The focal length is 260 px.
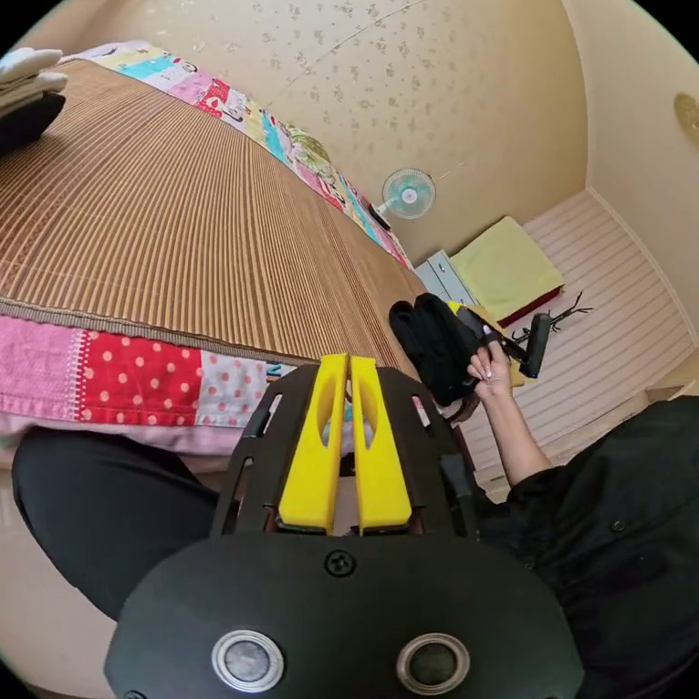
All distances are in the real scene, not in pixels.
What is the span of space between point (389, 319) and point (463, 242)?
2610 mm

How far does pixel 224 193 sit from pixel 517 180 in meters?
3.139

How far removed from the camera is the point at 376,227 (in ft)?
5.993

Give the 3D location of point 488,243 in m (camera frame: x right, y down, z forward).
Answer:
(1.676, -1.311, 2.710)

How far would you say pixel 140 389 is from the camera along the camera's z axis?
23.0cm

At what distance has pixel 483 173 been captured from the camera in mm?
2089

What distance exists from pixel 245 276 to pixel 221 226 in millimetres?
136

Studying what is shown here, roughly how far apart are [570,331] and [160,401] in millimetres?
3560

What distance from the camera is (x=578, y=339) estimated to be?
7.579 feet

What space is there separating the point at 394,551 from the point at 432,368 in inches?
35.44

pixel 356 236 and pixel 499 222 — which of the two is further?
pixel 499 222

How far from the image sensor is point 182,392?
273mm

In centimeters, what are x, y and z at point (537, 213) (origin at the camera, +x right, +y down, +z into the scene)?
(249.8, -185.5, 261.3)

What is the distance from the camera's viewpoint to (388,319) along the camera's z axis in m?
0.975

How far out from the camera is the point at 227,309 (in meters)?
0.376

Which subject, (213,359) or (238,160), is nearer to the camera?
(213,359)

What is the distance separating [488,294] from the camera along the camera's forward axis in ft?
8.925

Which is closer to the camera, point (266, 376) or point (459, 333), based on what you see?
point (266, 376)

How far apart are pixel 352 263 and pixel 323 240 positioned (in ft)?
0.527

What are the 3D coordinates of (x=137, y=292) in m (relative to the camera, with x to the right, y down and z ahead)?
(-0.270, -0.076, 0.258)

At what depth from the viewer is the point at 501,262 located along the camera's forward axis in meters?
2.626

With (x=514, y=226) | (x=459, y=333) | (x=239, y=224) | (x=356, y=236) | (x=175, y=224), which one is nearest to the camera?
(x=175, y=224)

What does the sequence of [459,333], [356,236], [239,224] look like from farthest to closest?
[356,236] > [459,333] > [239,224]
